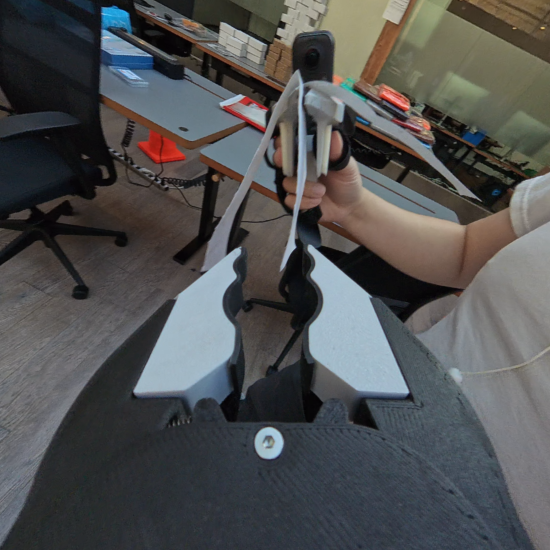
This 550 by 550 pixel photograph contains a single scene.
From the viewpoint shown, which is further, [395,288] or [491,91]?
[491,91]

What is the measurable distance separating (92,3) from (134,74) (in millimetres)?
305

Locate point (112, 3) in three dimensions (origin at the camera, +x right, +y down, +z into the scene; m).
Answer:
(-1.337, -2.239, 2.007)

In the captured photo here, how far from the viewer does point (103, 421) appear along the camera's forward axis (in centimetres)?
5.8

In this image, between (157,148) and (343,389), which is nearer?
(343,389)

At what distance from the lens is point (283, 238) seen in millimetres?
2034

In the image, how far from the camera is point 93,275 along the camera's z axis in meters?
1.320

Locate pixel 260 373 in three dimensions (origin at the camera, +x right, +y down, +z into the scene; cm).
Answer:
(-7.6, 50.2, 128.1)

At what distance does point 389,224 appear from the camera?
1.096ft

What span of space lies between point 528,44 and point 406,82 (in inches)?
55.02

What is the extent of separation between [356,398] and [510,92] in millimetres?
5466

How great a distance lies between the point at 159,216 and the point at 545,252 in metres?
1.890

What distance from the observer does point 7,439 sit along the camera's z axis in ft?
2.835

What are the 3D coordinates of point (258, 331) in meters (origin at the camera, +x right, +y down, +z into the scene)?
(-0.095, 0.324, 1.423)

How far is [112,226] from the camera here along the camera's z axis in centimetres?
155.3

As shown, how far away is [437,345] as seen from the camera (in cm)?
31.9

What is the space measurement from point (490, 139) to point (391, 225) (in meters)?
5.310

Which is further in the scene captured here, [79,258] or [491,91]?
[491,91]

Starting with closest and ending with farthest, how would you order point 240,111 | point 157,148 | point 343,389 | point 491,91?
point 343,389 < point 240,111 < point 157,148 < point 491,91

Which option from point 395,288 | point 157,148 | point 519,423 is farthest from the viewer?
point 157,148

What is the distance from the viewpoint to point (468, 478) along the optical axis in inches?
1.92

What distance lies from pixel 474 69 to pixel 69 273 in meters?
5.318

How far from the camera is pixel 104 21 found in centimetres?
120.4
